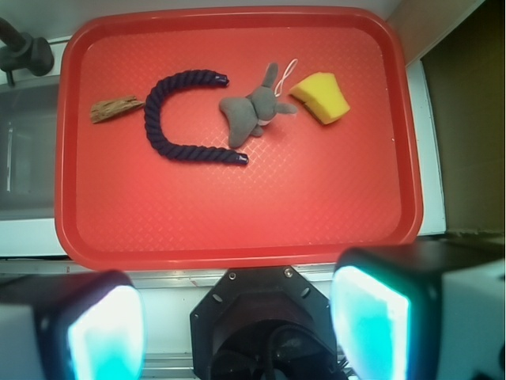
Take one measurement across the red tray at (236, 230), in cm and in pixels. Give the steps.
Actual span ≈ 40.7 cm
Edge pixels: (57, 143), (413, 132)
Apparent span = √((413 − 57)² + (143 − 132)²) = 356 px
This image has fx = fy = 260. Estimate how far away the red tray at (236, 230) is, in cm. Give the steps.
Distance = focal length × actual span ÷ apparent span = 260 × 40.7 ÷ 356 = 29.7 cm
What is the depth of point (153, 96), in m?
0.286
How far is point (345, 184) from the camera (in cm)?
29.3
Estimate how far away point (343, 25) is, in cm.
30.9
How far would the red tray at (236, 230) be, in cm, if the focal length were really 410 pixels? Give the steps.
Distance = focal length × actual span ÷ apparent span = 410 × 40.7 ÷ 356 = 46.9 cm
